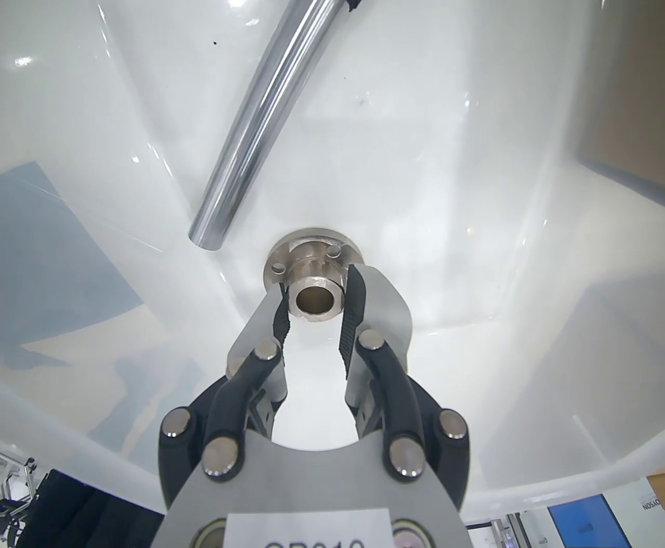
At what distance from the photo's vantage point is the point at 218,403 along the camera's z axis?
0.223 feet

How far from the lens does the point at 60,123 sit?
10.2cm

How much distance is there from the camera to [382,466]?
0.055 meters

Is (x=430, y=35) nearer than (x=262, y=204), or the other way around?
(x=430, y=35)

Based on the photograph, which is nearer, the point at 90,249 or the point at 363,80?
the point at 363,80

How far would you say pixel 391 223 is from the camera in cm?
13.6

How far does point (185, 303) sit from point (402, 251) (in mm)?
143

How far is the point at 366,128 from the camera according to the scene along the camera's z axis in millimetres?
107

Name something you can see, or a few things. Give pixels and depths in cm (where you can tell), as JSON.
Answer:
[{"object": "flanged bushing", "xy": [304, 260], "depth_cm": 12.8}, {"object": "clear tray", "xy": [520, 337]}, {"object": "steel rod", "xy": [249, 134], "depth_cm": 10.4}]

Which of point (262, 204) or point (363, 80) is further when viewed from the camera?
point (262, 204)

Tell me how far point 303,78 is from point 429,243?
0.340 ft

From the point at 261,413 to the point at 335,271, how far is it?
0.069 m

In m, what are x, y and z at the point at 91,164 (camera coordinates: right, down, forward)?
(-0.108, -0.050, 0.113)

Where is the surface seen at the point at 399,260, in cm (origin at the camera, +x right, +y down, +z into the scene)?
(4.6, -0.5, 15.1)

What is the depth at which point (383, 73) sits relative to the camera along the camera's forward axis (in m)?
0.095

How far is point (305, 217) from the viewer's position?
133 millimetres

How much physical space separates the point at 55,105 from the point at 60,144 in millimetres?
17

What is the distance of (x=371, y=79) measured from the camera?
0.096 m
